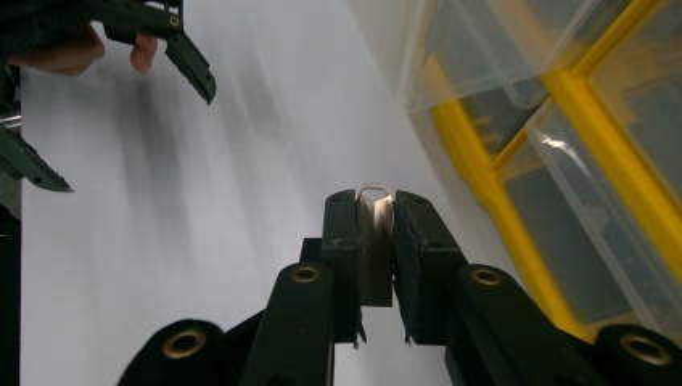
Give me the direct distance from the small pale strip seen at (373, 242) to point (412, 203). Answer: Between the small pale strip seen at (373, 242) and point (412, 203), the distance is 0.014 m.
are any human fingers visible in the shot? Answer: Yes, some fingers show at the upper left.
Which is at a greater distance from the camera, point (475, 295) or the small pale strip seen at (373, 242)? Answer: Between point (475, 295) and the small pale strip seen at (373, 242), the more distant from the lens is the small pale strip seen at (373, 242).
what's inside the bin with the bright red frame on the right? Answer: The frame on the right is yellow, not red.
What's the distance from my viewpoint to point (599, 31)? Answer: From the lens, point (599, 31) is about 0.139 m away.
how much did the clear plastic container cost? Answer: Can't tell from a photo.
